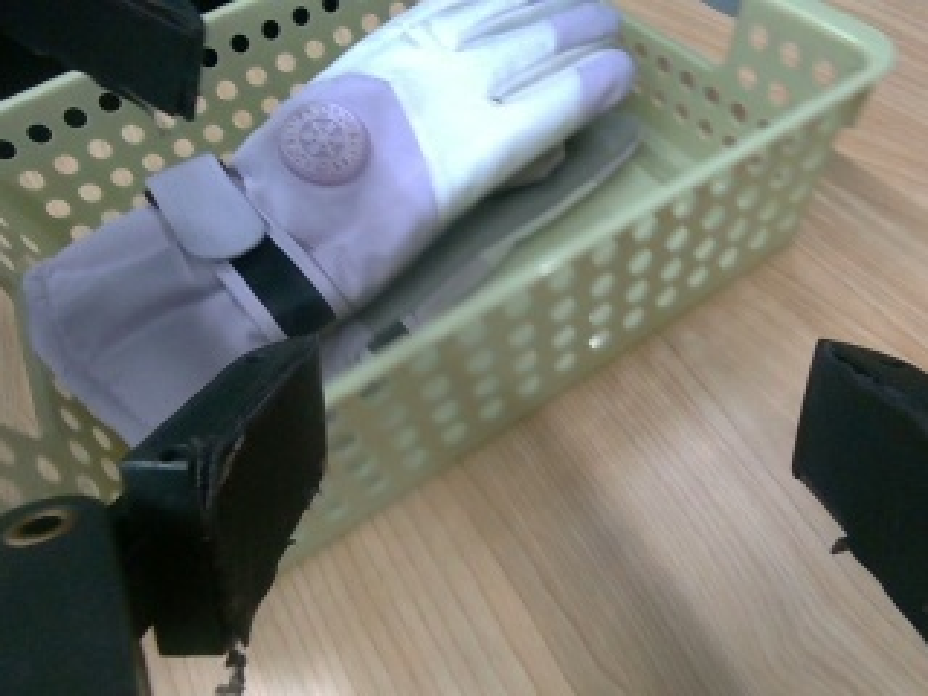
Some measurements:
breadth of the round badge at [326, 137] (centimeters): 2.9
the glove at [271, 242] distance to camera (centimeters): 20.3
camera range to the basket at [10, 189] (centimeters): 26.5
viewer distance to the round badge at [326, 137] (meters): 0.218
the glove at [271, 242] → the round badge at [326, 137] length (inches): 1.7
